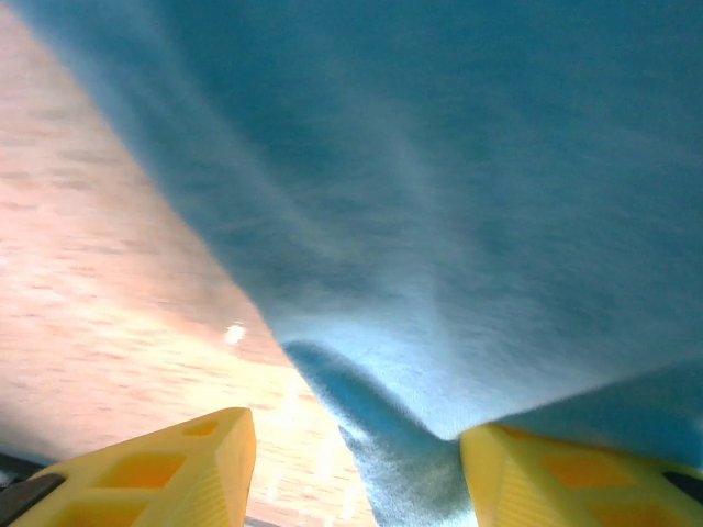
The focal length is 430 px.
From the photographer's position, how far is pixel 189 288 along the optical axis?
8.7cm

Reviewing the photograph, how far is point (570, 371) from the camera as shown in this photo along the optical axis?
0.07m

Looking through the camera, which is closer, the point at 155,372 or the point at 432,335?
the point at 432,335

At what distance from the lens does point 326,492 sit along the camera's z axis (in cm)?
15.8

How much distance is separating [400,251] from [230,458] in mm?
48

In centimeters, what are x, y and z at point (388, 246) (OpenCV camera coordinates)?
(0.5, -0.3, 6.3)

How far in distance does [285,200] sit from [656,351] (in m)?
0.06

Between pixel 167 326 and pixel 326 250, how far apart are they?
56 mm

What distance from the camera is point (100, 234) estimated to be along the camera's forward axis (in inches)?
3.28

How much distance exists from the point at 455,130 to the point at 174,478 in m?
0.06

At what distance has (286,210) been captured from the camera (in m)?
0.06

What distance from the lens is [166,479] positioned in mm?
71

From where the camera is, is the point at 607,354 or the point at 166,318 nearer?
the point at 607,354

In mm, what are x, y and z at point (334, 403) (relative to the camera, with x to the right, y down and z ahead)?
(-4, 29, 92)

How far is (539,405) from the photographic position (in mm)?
74

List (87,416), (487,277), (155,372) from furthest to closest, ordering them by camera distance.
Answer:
(87,416)
(155,372)
(487,277)

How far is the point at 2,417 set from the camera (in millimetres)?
250

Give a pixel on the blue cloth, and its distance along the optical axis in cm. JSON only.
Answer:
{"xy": [461, 165], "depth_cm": 5.1}
